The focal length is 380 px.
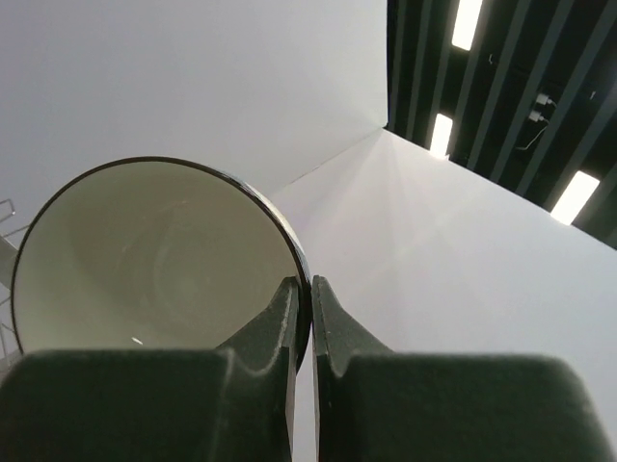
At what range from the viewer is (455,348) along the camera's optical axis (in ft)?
1.528

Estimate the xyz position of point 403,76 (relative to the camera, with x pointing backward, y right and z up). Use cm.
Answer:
(-214.2, 53.7, 90.4)

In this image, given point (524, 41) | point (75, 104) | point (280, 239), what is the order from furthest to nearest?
1. point (524, 41)
2. point (75, 104)
3. point (280, 239)

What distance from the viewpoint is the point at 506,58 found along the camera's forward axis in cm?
164.7

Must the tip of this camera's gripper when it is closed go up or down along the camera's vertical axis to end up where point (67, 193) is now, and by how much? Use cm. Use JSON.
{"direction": "up", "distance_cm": 3.5}

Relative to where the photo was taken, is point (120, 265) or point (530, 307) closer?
point (120, 265)

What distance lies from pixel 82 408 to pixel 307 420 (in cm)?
46.0

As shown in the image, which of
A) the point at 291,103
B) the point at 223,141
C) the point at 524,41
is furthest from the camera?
the point at 524,41

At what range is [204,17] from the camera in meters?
0.443

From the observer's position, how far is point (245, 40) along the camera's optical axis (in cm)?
49.2

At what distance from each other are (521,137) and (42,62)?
1.969m

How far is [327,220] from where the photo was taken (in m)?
0.630

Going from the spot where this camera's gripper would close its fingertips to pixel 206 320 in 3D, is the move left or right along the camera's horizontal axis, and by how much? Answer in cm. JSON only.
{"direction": "left", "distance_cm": 4.5}

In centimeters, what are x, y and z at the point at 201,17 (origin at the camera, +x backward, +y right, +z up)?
(-44.0, -12.7, 25.6)

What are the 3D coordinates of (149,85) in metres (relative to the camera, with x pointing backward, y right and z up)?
(-0.445, -0.188, 0.178)

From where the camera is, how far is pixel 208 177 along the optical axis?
0.476ft

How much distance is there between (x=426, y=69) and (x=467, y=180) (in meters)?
1.594

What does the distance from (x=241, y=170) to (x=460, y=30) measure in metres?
1.620

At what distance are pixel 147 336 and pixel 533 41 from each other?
6.211 ft

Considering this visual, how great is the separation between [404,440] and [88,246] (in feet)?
0.526

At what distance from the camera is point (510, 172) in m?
1.983

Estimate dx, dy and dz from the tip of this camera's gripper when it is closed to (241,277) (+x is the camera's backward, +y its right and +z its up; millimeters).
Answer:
(-16, -28, 1)

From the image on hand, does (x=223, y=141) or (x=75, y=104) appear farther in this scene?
(x=223, y=141)

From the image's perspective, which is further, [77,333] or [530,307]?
[530,307]

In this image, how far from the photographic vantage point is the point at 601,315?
471 mm

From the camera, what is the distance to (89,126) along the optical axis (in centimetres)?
42.5

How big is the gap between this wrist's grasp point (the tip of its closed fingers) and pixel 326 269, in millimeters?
420
